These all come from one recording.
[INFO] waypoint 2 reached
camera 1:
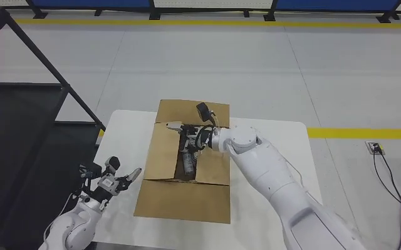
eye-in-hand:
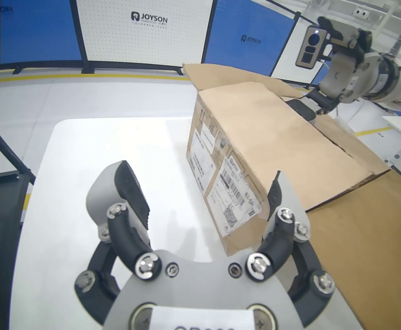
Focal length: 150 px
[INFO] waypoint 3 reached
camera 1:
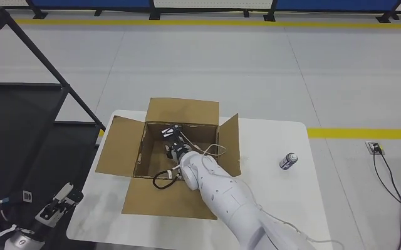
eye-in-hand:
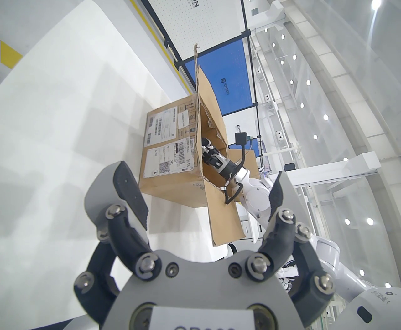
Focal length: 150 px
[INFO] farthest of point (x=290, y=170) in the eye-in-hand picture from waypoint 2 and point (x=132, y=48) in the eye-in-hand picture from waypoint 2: Point (x=132, y=48) in the eye-in-hand picture from waypoint 2
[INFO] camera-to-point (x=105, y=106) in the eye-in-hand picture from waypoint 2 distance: 1.4 m
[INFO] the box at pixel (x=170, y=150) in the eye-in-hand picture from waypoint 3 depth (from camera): 0.3 m
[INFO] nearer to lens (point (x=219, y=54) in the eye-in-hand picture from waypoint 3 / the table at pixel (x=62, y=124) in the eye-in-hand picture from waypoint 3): The table at pixel (x=62, y=124) in the eye-in-hand picture from waypoint 3
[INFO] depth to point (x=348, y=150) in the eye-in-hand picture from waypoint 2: 0.2 m
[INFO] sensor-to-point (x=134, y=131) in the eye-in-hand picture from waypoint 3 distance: 0.4 m
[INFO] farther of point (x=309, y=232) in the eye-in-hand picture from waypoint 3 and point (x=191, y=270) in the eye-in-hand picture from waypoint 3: Point (x=309, y=232) in the eye-in-hand picture from waypoint 3
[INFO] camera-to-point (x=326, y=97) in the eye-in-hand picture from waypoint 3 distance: 5.1 m
